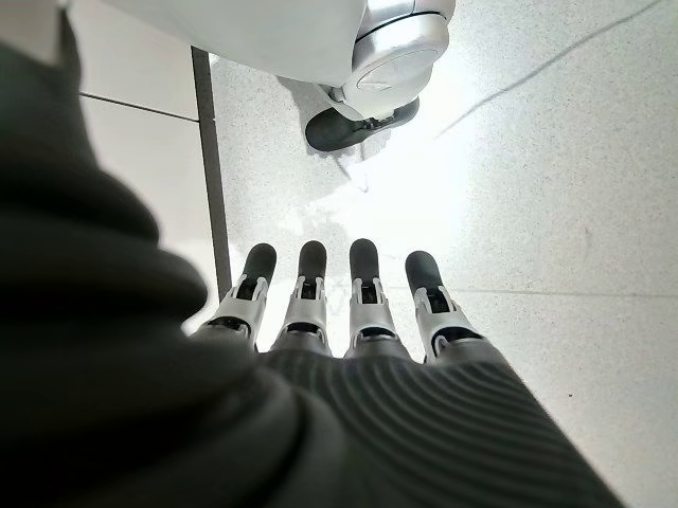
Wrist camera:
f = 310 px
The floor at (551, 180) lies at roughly 51.3 cm from the camera.
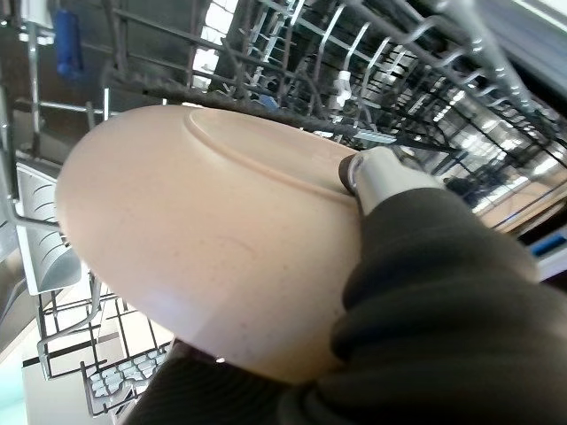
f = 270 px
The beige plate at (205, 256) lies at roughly 7.9 cm from the camera.
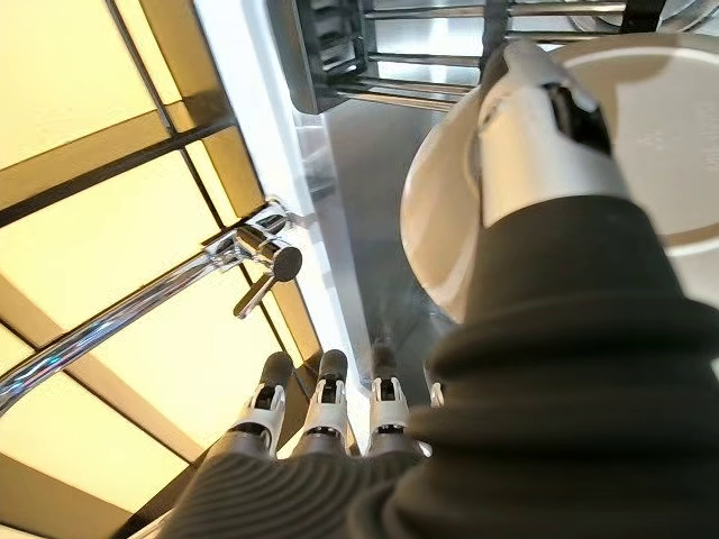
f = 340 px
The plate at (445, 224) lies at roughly 16.0 cm from the camera.
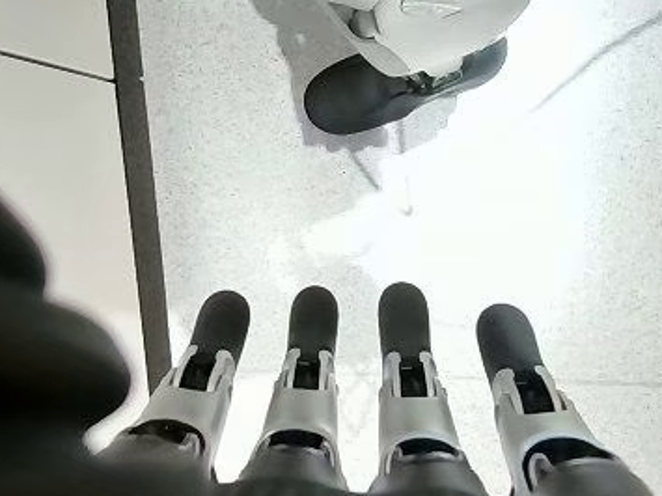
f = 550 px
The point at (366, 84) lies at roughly 52.8 cm from the camera.
